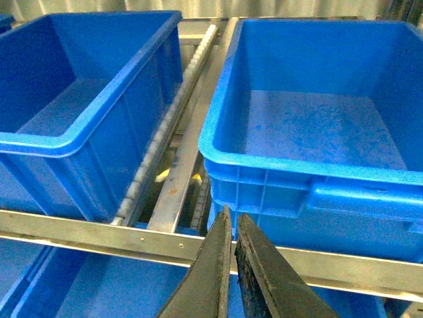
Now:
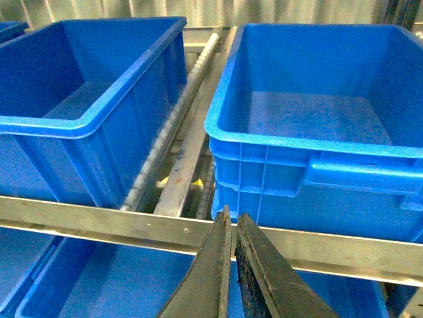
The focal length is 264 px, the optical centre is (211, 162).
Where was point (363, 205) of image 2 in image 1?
[368, 227]
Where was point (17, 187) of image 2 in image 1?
[3, 198]
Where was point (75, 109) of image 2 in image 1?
[65, 110]
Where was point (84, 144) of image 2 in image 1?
[69, 161]
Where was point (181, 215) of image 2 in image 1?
[175, 230]
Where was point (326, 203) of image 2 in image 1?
[328, 225]
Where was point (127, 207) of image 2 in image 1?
[119, 219]
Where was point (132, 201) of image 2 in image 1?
[125, 211]
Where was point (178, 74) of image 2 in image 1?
[174, 71]
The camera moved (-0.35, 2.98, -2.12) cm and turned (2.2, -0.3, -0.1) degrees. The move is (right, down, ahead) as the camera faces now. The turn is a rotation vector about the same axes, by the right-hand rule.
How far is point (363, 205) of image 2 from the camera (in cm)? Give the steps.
Match in image 1: (368, 227)
Lens distortion: small
Without the rotation = (368, 227) rotated by (-2.2, 0.3, 0.1) degrees = (371, 238)
Shift in y = 238 - 205 = 33 px
Pixels from centre = 238 - 162 = 76 px
Depth = (focal length × move down - pixels from centre × move ahead) / shift = (264 × 2.98 - 76 × (-2.12)) / 33 = (786.72 - (-161.12)) / 33 = 947.84 / 33 = 28.7 cm
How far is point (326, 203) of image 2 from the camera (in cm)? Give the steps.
Match in image 1: (328, 225)
Lens distortion: small
Without the rotation = (328, 225) rotated by (-2.2, 0.3, 0.1) degrees = (331, 236)
Shift in y = 236 - 203 = 33 px
Pixels from centre = 236 - 162 = 74 px
Depth = (focal length × move down - pixels from centre × move ahead) / shift = (264 × 2.98 - 74 × (-2.12)) / 33 = (786.72 - (-156.88)) / 33 = 943.6 / 33 = 28.6 cm
